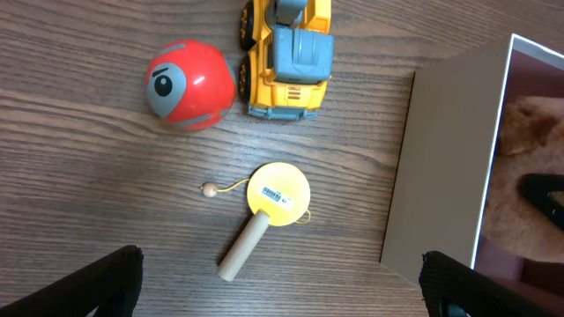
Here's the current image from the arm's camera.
Is the surface at (349, 41) at less than 0.56 m from the camera? True or false? -> true
i need the depth for the surface at (188, 55) -> I'd estimate 0.169 m.
I want to know how far the surface at (388, 35) is from the camera. -> About 0.271 m.
The surface at (315, 51) to the surface at (329, 242), how far? -> I'd say 0.163 m.
Now find how far the surface at (188, 55) is from the surface at (272, 25). -> Best guess: 0.054 m.
